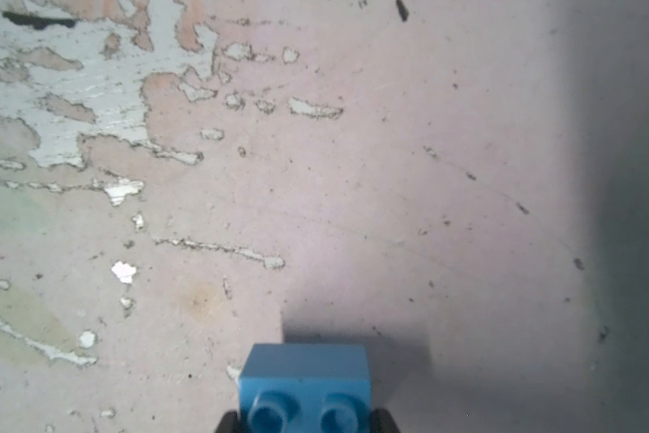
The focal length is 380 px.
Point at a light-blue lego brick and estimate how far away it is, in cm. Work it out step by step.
Location: (305, 386)
Edge pixels: (243, 428), (367, 428)
Size in pixels = 367 - 243 = 124 px
True size ~ 2.9 cm
Distance from the camera = focal length * true size / size in pixels = 380 * 2.9 / 124 = 8.9 cm
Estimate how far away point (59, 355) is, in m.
0.127
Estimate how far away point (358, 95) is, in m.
0.113
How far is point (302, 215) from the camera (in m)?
0.117
